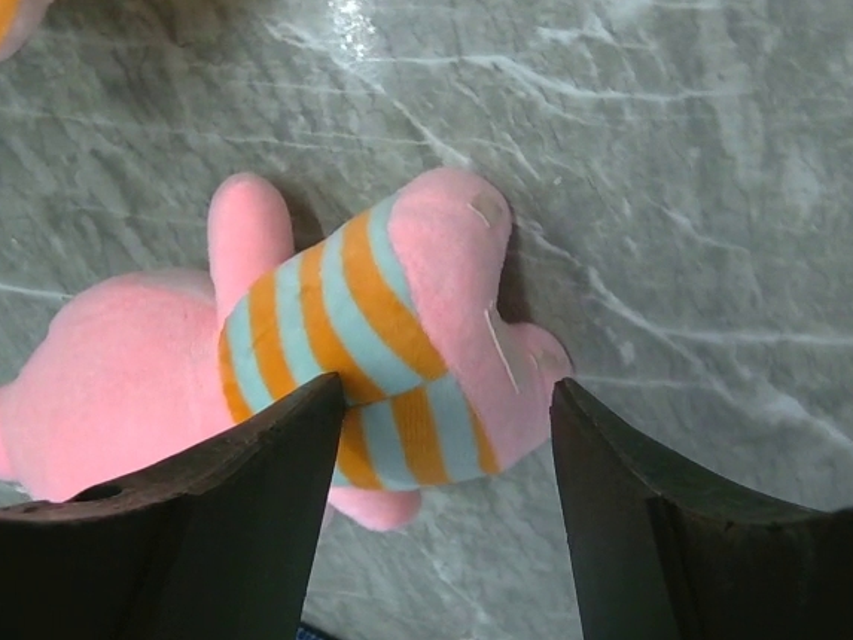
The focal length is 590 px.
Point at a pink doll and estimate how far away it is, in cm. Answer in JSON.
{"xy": [157, 359], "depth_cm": 17.5}
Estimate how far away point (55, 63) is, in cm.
21.4
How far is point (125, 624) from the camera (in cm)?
6.1
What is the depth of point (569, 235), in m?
0.196
